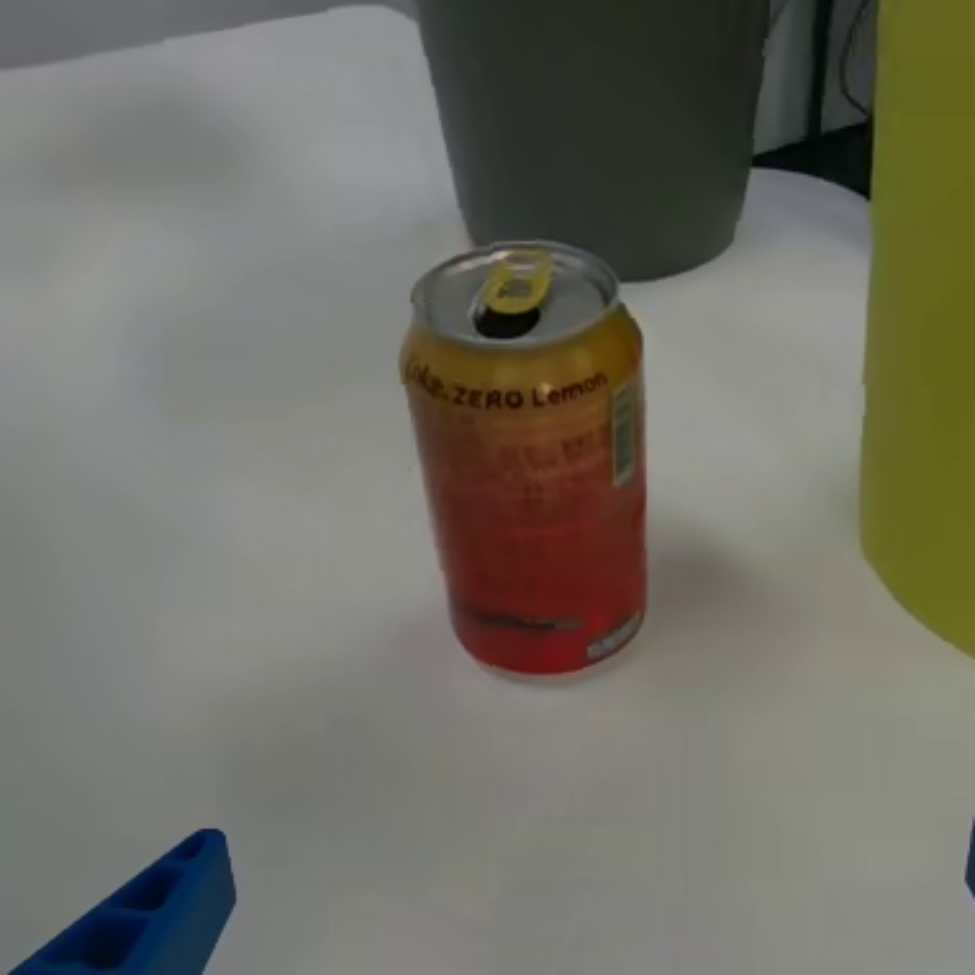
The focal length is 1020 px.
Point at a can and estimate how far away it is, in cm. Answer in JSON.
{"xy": [527, 404], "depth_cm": 25.2}
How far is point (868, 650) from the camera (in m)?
0.34
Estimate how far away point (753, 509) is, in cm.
39.3
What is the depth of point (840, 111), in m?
2.72
